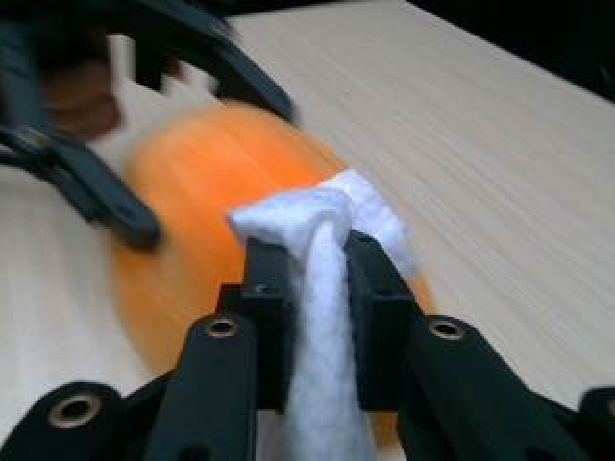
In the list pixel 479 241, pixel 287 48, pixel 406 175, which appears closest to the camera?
pixel 479 241

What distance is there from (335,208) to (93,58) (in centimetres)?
14.5

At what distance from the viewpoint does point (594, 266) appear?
0.974 ft

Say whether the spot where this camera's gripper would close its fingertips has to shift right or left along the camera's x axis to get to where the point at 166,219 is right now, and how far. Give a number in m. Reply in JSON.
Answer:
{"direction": "left", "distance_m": 0.037}

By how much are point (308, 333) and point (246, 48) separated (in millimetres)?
464

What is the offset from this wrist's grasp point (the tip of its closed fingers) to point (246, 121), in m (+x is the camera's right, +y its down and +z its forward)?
(-0.018, -0.042, 0.023)

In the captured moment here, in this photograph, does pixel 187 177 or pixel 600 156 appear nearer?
pixel 187 177

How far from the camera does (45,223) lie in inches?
10.29

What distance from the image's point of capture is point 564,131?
420 mm

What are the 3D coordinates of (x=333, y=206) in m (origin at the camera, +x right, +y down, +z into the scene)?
(0.006, -0.005, 0.097)

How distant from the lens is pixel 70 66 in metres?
0.164

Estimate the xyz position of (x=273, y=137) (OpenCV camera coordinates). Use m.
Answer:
(-0.011, -0.029, 0.131)

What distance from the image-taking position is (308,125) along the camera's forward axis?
1.237 ft

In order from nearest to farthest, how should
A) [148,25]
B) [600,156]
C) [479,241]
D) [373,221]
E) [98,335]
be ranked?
[373,221], [148,25], [98,335], [479,241], [600,156]

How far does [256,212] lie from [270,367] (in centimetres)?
3.5

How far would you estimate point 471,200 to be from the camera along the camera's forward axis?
0.330 meters

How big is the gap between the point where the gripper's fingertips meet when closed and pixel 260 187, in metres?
0.021

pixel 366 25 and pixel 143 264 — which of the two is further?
pixel 366 25

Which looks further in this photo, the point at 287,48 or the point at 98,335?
the point at 287,48

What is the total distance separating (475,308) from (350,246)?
0.633 ft

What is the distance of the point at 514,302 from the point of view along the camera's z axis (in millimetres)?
266

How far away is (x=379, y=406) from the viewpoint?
7.8 centimetres

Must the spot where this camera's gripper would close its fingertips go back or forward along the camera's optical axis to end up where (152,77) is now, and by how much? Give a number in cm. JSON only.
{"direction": "forward", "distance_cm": 7.5}

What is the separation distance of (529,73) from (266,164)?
19.44 inches

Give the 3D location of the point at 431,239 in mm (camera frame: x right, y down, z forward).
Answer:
(84, 6, 295)

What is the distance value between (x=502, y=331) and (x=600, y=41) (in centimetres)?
151.9

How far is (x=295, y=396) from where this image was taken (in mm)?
76
